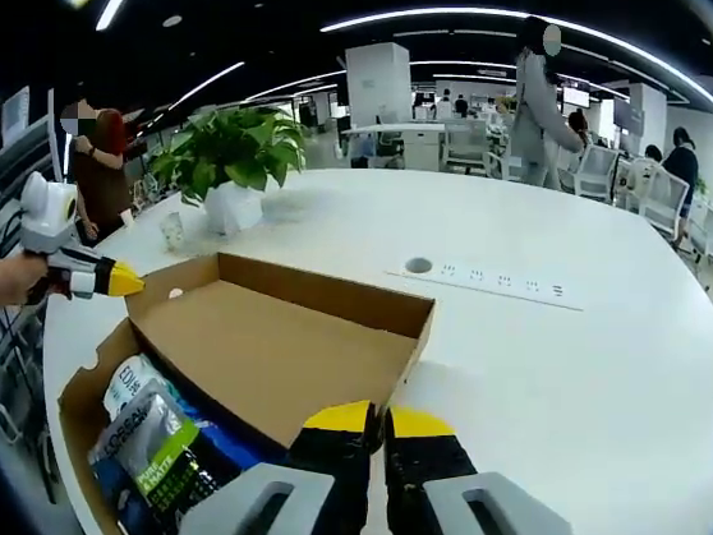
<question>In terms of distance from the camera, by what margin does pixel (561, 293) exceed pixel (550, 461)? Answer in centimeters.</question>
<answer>16.3</answer>
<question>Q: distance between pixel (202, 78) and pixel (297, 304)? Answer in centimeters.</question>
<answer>618.7</answer>
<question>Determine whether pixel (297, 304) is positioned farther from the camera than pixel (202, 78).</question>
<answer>no</answer>
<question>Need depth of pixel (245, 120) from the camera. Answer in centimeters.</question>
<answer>48.4</answer>
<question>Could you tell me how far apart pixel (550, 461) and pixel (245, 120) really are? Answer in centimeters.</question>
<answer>71.0</answer>
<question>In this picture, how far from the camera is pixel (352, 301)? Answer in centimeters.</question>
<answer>23.4</answer>
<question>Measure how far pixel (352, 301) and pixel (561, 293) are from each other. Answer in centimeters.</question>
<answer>29.5</answer>
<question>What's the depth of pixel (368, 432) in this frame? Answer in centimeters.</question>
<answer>8.5</answer>
